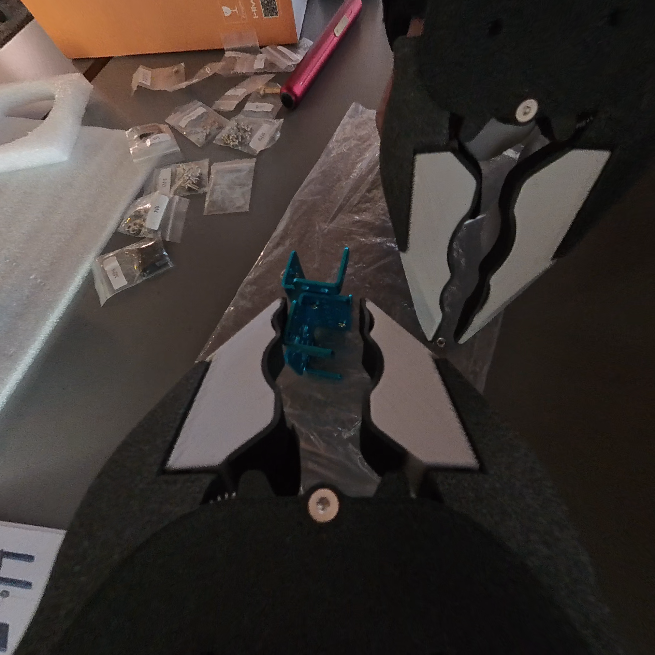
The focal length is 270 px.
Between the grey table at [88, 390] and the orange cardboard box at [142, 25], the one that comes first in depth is the grey table.
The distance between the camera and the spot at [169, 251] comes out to 22.1 cm.
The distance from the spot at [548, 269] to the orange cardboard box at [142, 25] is 46.4 cm.
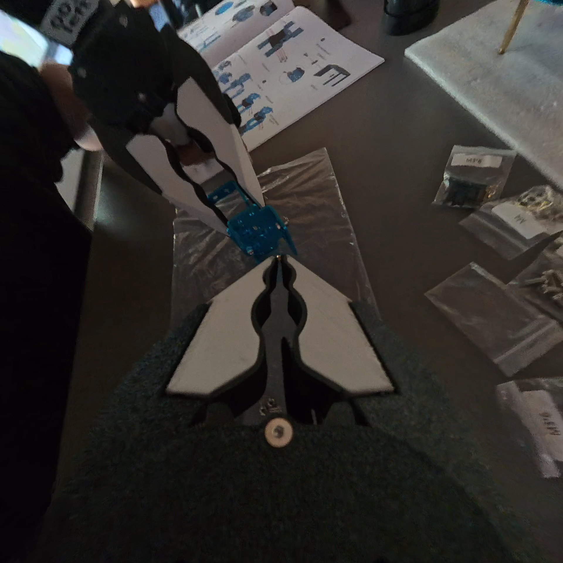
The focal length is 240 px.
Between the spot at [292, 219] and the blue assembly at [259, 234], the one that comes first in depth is the blue assembly at [259, 234].
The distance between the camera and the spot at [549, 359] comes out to 12.9 cm.
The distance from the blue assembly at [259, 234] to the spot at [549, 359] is 18.8 cm.
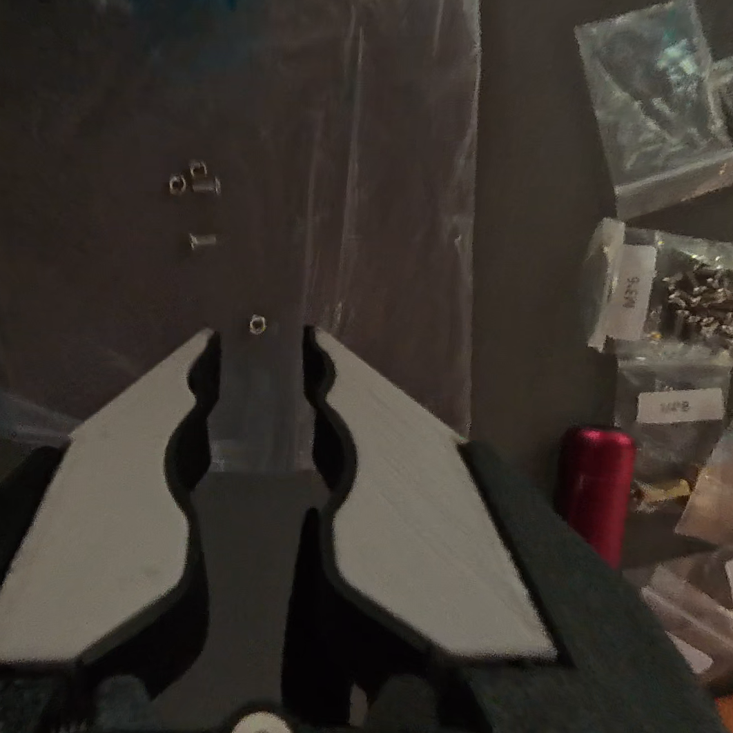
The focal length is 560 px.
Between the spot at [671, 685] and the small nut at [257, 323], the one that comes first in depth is the spot at [671, 685].
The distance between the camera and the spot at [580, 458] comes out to 18.6 cm.
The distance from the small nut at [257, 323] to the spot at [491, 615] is 12.3 cm.
